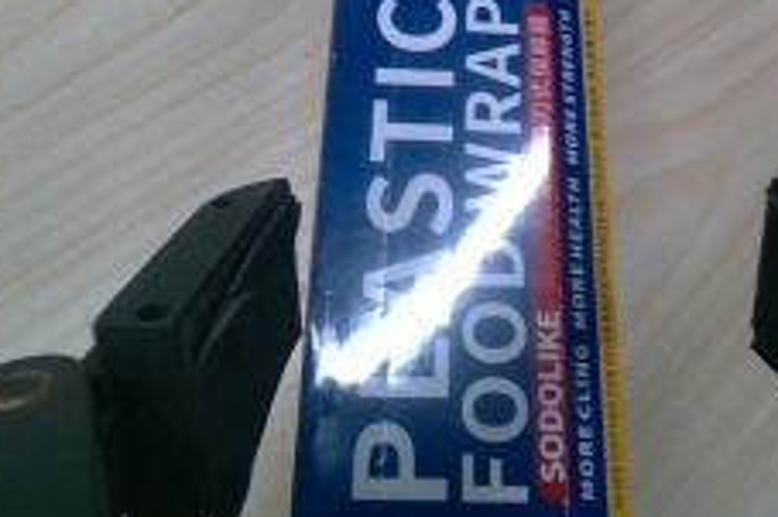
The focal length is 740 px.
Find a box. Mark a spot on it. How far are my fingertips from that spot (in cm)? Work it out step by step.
Where the fingertips would meet: pixel (523, 224), depth ≈ 11.2 cm
Box: pixel (457, 463), depth ≈ 10.6 cm
Ahead = object depth − fingertip depth = 10.6 − 11.2 = -0.6 cm
Right of the fingertips ≈ -1.0 cm
Down from the fingertips ≈ 3.4 cm
Total distance = √(ahead² + right² + down²) = √((-0.6)² + (-1.0)² + 3.4²) = 3.6 cm
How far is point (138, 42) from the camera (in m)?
0.177
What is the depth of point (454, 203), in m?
0.120
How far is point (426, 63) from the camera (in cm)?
12.8
